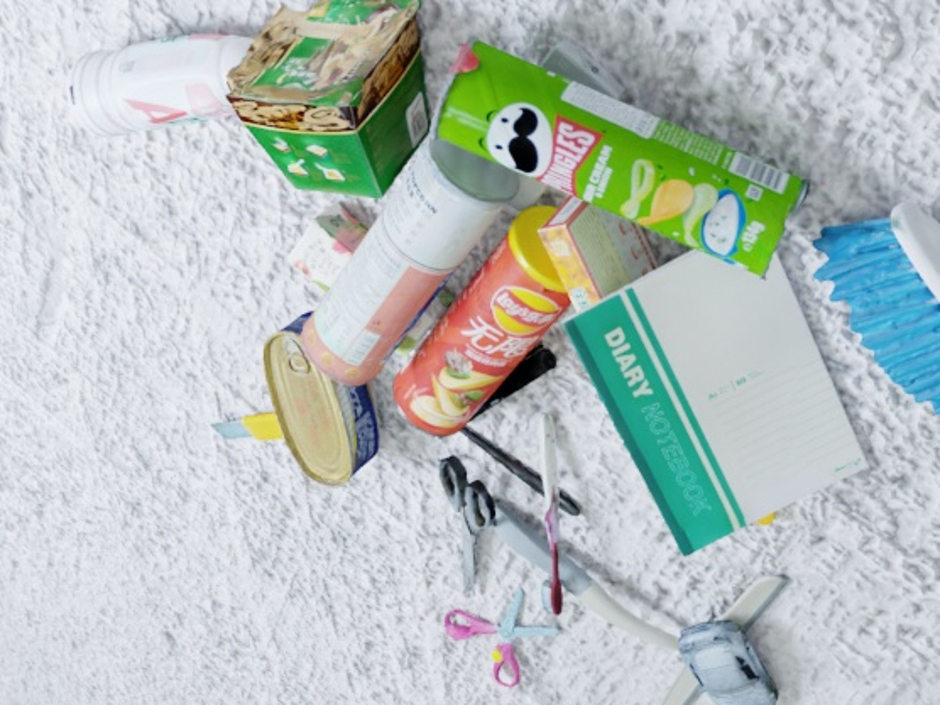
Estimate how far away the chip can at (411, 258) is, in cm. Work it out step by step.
Opposite edges: (479, 157), (318, 369)
True size parallel to the image plane ≈ 19.2 cm
Size in pixels = √((479 − 318)² + (369 − 157)²) = 266 px
Focal length ≈ 1550 px
Depth = focal length × true size / size in pixels = 1550 × 19.2 / 266 = 111.9 cm
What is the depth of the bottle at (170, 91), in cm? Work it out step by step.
Opposite edges: (69, 76), (251, 43)
True size parallel to the image plane ≈ 14.0 cm
Size in pixels = √((251 − 69)² + (76 − 43)²) = 185 px
Depth = focal length × true size / size in pixels = 1550 × 14.0 / 185 = 117.3 cm
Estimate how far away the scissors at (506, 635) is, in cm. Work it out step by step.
Opposite edges: (449, 610), (521, 681)
True size parallel to the image plane ≈ 9.3 cm
Size in pixels = √((521 − 449)² + (681 − 610)²) = 101 px
Depth = focal length × true size / size in pixels = 1550 × 9.3 / 101 = 142.7 cm
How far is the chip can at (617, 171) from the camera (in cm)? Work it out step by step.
Opposite edges: (450, 83), (785, 226)
True size parallel to the image plane ≈ 23.3 cm
Size in pixels = √((785 − 450)² + (226 − 83)²) = 364 px
Depth = focal length × true size / size in pixels = 1550 × 23.3 / 364 = 99.2 cm
